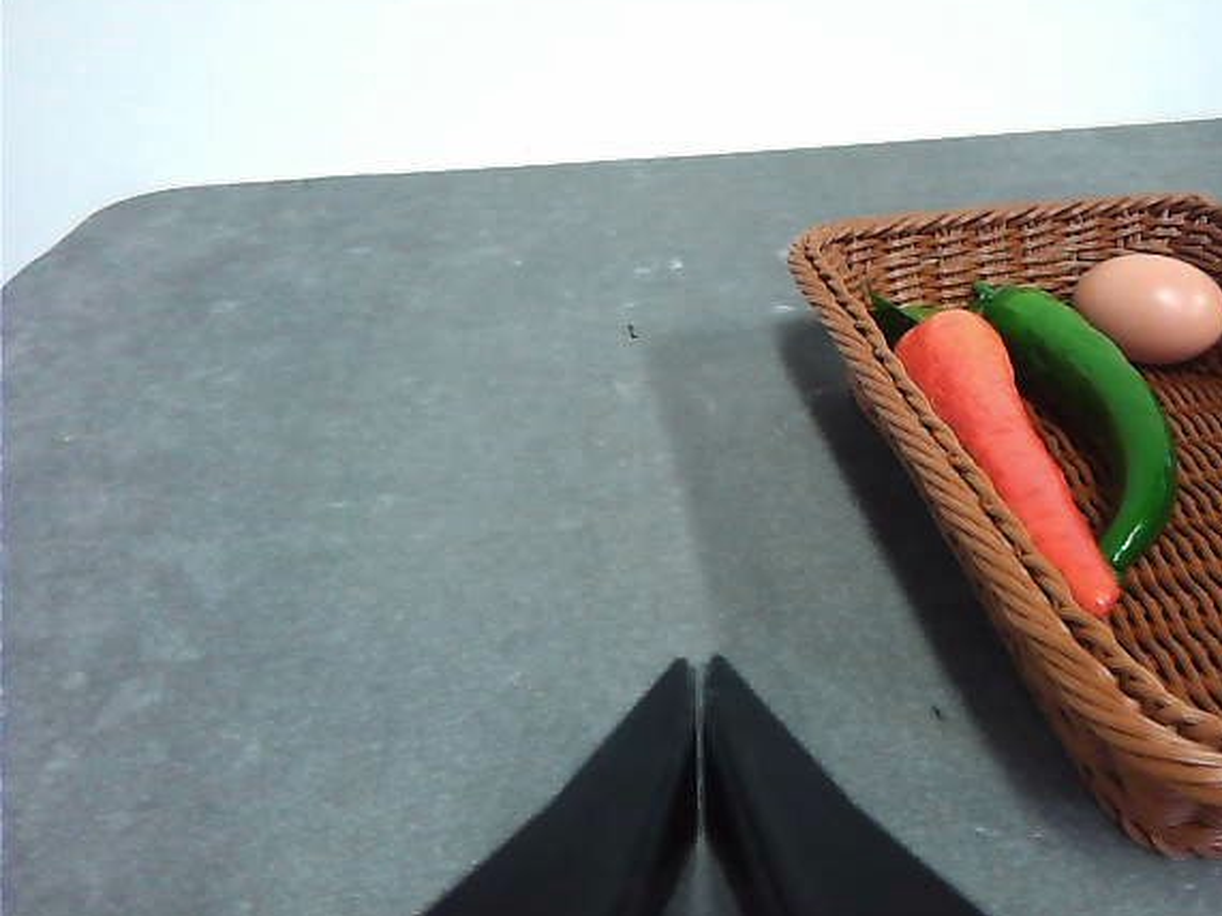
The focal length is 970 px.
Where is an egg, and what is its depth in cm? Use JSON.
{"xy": [1152, 300], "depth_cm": 38.8}
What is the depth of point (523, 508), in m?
0.363
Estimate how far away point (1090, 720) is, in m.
0.195
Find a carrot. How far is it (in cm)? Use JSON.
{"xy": [953, 354], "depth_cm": 34.6}
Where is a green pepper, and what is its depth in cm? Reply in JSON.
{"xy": [1073, 369], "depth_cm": 35.7}
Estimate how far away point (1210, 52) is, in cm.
74.6
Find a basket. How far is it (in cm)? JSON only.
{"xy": [1178, 758], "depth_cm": 18.2}
